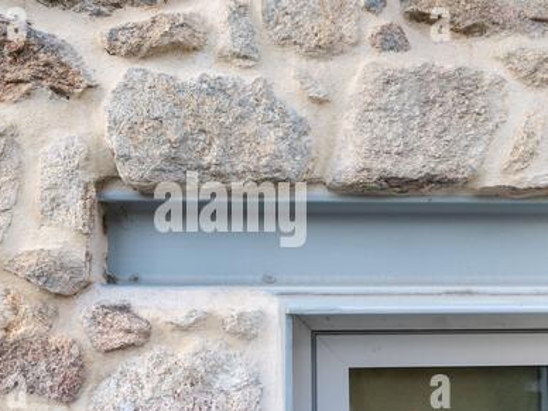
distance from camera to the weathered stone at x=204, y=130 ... 196 centimeters.
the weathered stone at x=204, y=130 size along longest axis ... 37 centimeters.
